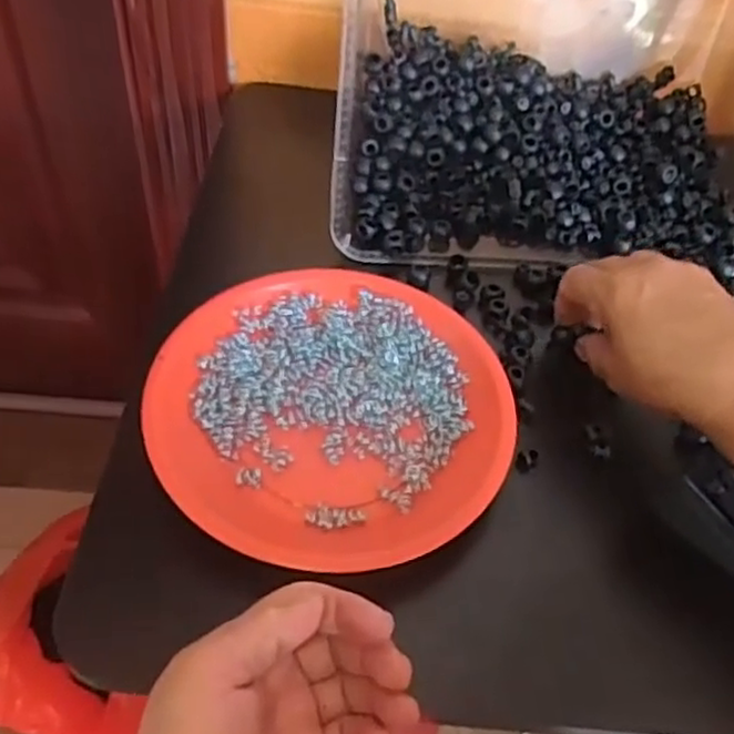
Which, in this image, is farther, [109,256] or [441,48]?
[109,256]

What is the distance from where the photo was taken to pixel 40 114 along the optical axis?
0.895 metres

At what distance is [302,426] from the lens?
0.429 metres

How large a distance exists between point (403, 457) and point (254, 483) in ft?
0.267

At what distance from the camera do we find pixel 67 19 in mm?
841

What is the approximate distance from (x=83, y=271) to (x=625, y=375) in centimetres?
91.6

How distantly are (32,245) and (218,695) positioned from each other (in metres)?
0.970

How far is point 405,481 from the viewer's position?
413mm

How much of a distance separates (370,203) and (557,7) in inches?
8.09

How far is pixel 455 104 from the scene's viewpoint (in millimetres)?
557

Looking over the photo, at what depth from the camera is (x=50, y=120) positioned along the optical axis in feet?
2.964

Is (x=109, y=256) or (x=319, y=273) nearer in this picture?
(x=319, y=273)

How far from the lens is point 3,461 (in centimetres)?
130.9

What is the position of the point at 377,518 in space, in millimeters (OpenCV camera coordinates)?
(5, 78, 399)

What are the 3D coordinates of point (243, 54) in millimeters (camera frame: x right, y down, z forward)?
(-102, -257, 634)

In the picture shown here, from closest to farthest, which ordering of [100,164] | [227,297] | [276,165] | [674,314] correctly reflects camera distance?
[674,314] < [227,297] < [276,165] < [100,164]

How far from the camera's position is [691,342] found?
0.381 meters

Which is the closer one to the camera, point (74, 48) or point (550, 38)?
point (550, 38)

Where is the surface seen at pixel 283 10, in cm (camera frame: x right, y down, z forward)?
(-6.5, -27.8, 60.2)

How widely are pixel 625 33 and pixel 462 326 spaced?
0.286 metres

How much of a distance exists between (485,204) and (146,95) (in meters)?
0.317

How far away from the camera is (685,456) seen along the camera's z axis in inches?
17.80

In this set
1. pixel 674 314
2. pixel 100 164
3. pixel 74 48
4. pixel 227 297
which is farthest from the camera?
pixel 100 164
